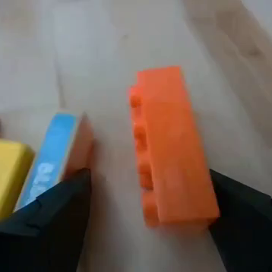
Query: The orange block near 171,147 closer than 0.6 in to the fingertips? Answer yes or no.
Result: no
